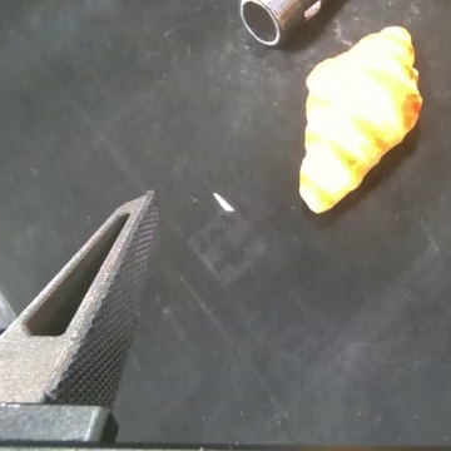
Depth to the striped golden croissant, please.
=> ~0.276 m
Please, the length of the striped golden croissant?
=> ~0.118 m
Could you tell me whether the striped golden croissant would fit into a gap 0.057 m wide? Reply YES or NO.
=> NO
